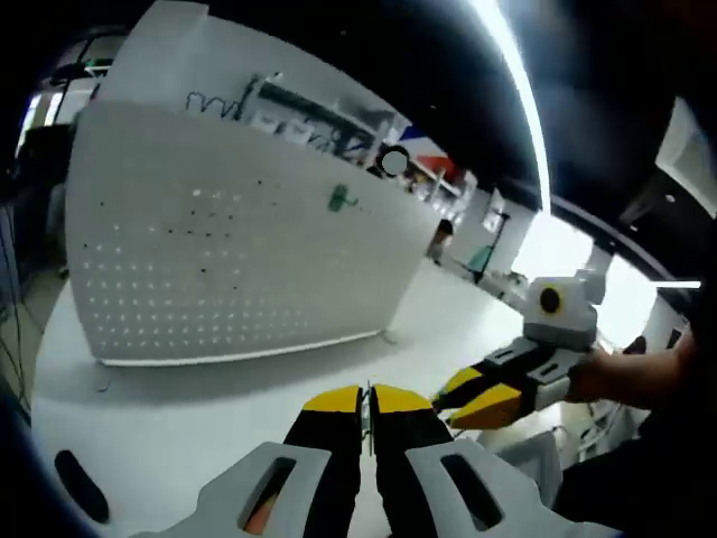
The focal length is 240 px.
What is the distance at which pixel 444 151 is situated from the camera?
409.1cm

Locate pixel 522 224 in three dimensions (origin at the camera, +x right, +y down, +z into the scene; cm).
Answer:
(355.1, -109.1, 431.8)

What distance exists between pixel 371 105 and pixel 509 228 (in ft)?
12.637

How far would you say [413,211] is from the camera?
19.16 inches

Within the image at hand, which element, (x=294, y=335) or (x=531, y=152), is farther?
(x=531, y=152)

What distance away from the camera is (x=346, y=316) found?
20.39 inches

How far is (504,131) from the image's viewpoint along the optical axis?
2567mm

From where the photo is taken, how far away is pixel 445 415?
0.422m

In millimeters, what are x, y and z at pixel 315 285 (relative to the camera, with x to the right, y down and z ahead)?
(-81, 19, 413)

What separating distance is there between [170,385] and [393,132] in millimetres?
3274

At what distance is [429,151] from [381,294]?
4.172m

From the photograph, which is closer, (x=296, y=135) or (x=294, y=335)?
(x=294, y=335)

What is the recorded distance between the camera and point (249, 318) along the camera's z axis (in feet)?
1.159

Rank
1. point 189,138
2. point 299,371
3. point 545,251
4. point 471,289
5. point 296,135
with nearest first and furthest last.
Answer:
point 189,138 → point 299,371 → point 471,289 → point 296,135 → point 545,251

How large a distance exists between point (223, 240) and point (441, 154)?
15.530 feet

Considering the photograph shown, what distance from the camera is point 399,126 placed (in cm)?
274.0

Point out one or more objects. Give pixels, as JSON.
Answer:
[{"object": "table", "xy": [168, 437]}]

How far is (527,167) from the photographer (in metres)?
3.207
